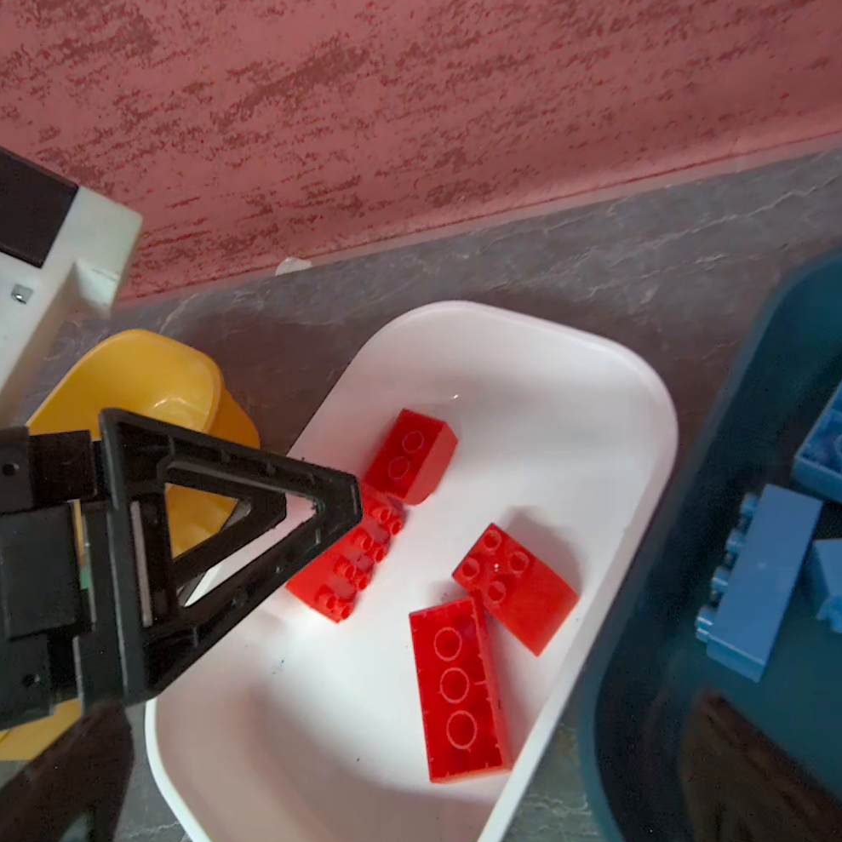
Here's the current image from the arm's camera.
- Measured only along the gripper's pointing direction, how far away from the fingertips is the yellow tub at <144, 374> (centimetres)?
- Approximately 33.6 cm
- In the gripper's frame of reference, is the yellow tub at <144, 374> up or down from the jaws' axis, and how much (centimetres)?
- Down: 8.6 cm
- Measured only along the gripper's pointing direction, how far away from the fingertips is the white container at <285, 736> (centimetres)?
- Approximately 12.3 cm
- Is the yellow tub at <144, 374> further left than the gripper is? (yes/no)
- Yes
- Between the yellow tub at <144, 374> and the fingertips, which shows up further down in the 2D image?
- The fingertips
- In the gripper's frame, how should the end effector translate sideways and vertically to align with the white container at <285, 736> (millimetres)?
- Left: 53 mm; down: 174 mm
